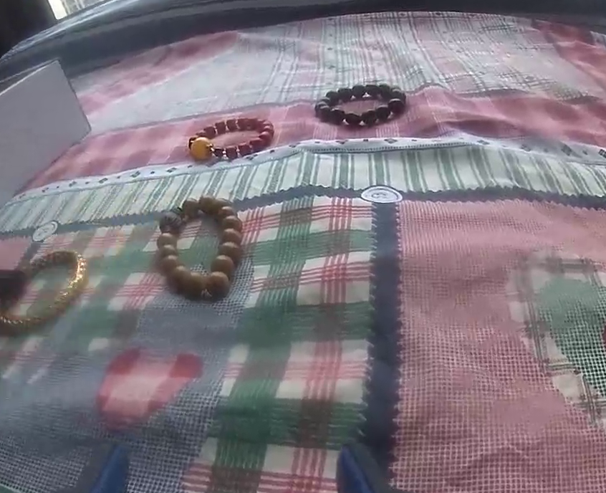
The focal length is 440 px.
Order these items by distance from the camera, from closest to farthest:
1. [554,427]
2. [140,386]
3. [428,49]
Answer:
[554,427], [140,386], [428,49]

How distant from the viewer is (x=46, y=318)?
21.8 cm

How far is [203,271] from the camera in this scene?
8.75 inches

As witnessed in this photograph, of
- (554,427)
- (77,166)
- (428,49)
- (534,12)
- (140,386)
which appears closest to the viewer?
(554,427)

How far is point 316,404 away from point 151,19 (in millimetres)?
732

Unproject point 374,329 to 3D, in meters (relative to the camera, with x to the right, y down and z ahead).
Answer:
(0.030, 0.033, 0.176)

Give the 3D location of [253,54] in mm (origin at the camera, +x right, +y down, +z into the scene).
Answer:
(-56, -261, 554)

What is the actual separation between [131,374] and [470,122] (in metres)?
0.279

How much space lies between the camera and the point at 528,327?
0.164 meters

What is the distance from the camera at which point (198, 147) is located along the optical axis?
1.081ft

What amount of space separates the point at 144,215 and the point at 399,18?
0.502 meters

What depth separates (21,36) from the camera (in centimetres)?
80.1

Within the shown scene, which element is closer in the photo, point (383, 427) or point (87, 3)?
point (383, 427)

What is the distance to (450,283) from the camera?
18.7cm

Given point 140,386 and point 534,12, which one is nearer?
point 140,386

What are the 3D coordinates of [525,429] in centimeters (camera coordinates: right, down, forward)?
(8.0, 5.8, 13.0)

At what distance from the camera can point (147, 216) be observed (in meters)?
0.281

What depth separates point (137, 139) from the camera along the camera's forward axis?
0.394 metres

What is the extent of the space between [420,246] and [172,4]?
0.660 metres

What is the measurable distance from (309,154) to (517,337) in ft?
0.601

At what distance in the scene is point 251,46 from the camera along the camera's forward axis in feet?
1.884

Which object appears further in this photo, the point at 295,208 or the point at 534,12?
the point at 534,12

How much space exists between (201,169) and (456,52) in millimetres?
346
